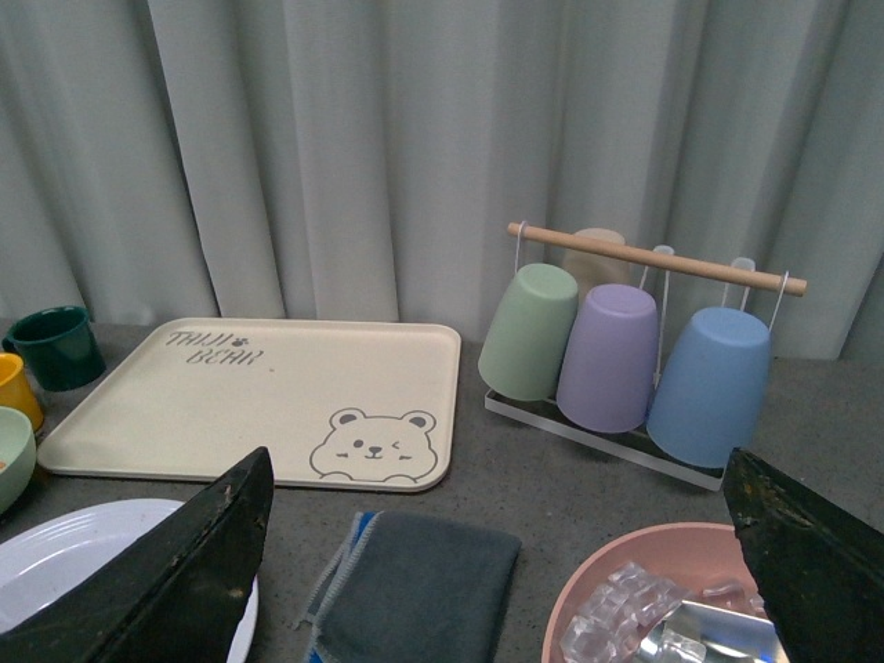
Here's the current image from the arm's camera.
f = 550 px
**Question:** Measured only along the gripper's pointing direction, how far away from the fingertips is the plate at 50,558? Measure in cm. Digits only.
**Answer:** 19.1

**Question:** Measured only along the gripper's pointing direction, how far away from the fingertips is the grey cloth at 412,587? Measure in cm. Digits only.
**Answer:** 16.2

**Question:** Estimate how far the grey cloth sits to the left or right of the gripper tips. Measure in cm.
**Answer:** left 2.9

**Question:** What's the horizontal offset of the plate at 50,558 from the tool tip in this view? Measure in cm.
**Answer:** left 30.0

**Question:** Which vertical adjustment, up or down in the camera picture, aims the jaws straight at the plate at 50,558?
**Answer:** down

